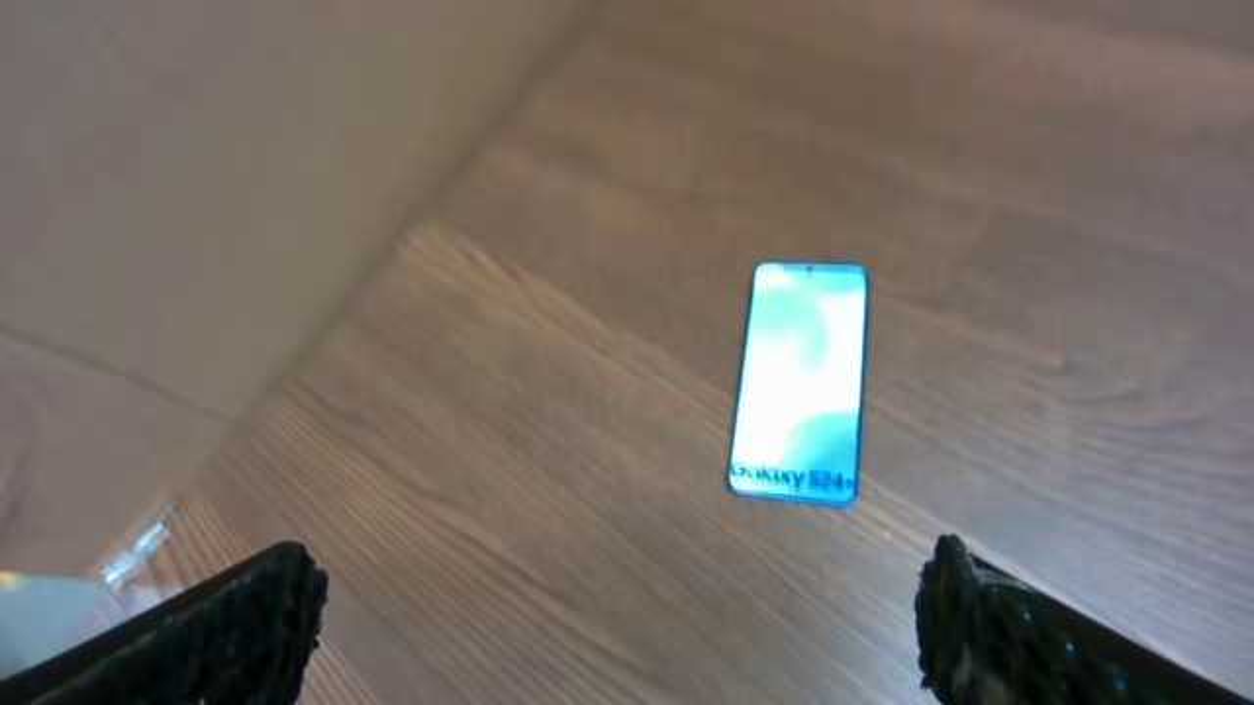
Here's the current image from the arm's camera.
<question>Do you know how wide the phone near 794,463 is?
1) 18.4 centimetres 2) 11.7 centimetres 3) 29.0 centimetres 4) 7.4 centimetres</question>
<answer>4</answer>
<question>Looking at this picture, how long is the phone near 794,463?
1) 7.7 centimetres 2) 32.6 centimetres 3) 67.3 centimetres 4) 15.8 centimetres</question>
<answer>4</answer>
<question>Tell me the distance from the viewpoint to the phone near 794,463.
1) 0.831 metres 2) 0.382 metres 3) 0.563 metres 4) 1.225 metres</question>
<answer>2</answer>
